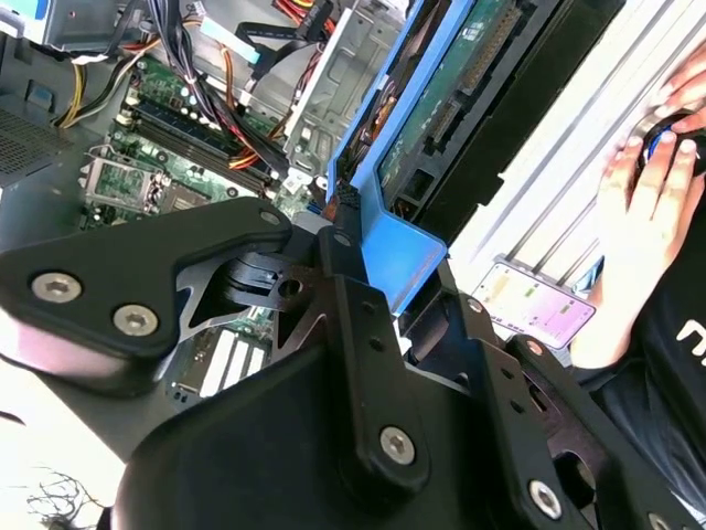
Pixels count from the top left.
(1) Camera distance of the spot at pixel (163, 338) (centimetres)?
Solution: 6.6 centimetres.
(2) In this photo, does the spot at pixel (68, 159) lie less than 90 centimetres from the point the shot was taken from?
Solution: Yes.
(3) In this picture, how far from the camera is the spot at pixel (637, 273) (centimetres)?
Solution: 49.3 centimetres.
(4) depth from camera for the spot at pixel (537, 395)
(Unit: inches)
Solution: 4.1 inches.
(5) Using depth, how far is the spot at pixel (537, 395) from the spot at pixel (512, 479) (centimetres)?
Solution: 4.2 centimetres.
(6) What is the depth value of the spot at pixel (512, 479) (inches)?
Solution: 2.6 inches.
